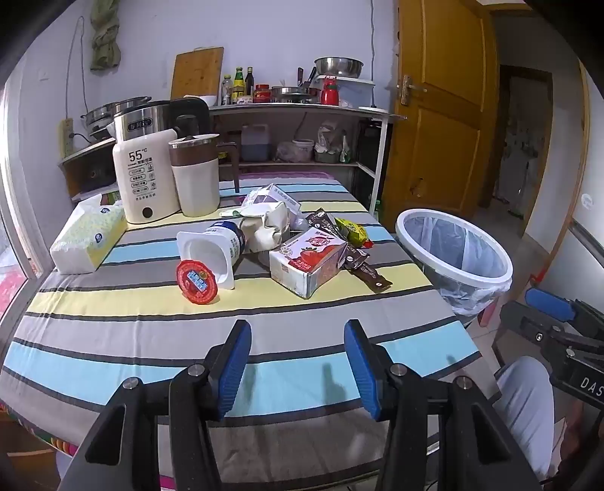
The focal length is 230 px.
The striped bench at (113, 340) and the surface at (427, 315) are 12.6 in apart.
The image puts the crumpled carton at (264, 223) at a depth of 8.4 in.
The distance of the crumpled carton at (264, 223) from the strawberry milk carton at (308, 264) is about 2.2 in.
